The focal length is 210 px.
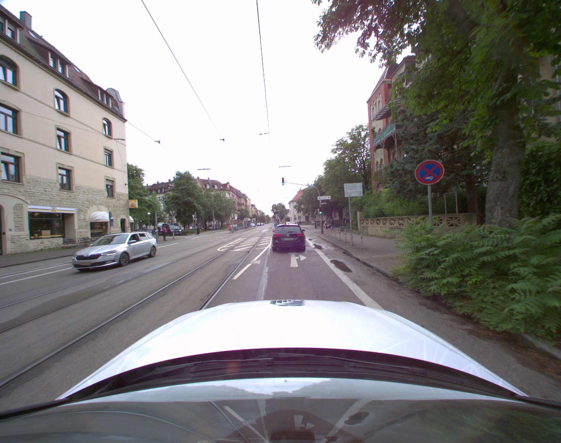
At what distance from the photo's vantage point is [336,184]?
30.8 metres

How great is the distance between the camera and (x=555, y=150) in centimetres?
508

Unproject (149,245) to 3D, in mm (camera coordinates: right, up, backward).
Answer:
(-7137, -1319, -11095)

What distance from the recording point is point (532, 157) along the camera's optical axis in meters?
5.63

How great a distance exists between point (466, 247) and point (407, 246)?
0.98 m

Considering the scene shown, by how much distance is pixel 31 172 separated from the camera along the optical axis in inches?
637

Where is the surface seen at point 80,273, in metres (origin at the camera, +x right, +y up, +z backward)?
(-7.83, -2.03, -8.05)

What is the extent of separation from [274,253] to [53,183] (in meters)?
20.9

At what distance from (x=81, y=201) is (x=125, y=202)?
608 cm

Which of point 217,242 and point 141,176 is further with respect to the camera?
point 141,176

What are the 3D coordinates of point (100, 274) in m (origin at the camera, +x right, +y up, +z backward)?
(-6.43, -1.87, -7.35)

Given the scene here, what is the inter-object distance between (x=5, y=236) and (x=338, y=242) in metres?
22.7

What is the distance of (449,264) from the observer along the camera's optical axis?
3.95m

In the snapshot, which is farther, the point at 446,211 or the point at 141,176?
the point at 141,176

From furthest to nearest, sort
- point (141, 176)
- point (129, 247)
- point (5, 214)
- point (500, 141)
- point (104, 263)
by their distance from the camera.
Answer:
point (141, 176)
point (5, 214)
point (129, 247)
point (104, 263)
point (500, 141)

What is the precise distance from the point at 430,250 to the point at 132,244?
11.4 meters

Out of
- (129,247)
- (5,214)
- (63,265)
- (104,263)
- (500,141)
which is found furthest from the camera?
(5,214)

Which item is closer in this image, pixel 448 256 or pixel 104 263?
pixel 448 256

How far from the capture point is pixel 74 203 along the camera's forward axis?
19454mm

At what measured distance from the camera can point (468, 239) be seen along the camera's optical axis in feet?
13.1

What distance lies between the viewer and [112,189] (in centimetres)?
2444

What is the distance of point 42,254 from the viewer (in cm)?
1458

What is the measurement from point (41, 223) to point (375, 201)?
31.7 m
